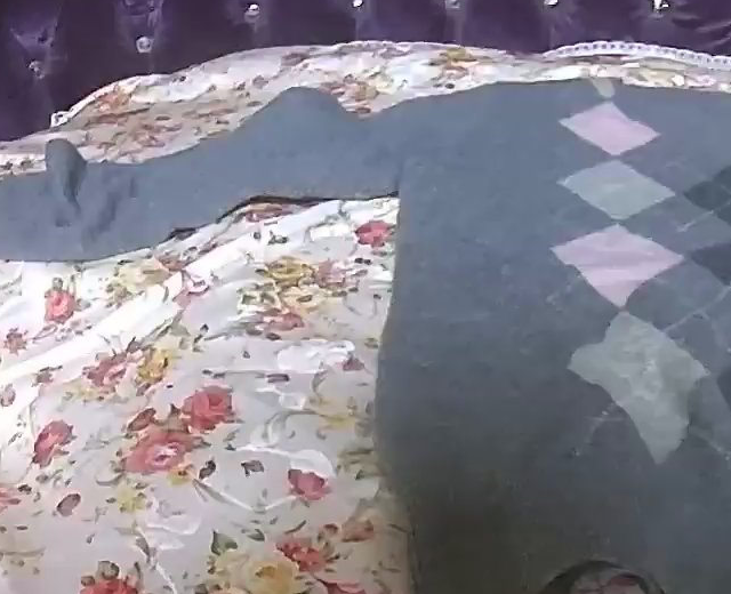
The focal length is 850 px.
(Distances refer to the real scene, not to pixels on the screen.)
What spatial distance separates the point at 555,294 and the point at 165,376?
0.574 ft

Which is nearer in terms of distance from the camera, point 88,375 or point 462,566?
point 462,566

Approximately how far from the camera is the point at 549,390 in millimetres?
313

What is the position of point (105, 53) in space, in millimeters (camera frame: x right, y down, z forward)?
(-247, -239, 765)

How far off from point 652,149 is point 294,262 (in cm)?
24.1

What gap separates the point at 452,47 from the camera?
70.5 cm

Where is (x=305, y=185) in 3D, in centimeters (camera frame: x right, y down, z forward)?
(-3.5, -6.5, 49.1)

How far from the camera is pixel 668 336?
1.093 feet

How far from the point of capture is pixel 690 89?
599 mm

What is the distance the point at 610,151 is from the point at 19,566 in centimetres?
40.6

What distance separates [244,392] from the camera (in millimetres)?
341

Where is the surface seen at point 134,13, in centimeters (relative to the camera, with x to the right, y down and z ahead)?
(-22.1, -27.6, 76.2)

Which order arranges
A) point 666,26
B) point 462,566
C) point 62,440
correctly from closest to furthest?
point 462,566
point 62,440
point 666,26

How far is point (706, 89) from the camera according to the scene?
0.60 metres

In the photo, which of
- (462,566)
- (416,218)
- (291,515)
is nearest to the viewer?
(462,566)

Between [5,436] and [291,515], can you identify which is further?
[5,436]

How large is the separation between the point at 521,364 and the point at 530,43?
508mm

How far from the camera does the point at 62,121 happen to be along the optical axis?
0.74 metres

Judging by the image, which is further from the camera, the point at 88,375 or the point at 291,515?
the point at 88,375

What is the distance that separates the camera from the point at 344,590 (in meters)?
0.26

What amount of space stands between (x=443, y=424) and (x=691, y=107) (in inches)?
14.72

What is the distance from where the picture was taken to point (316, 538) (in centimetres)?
28.0

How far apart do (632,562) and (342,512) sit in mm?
101
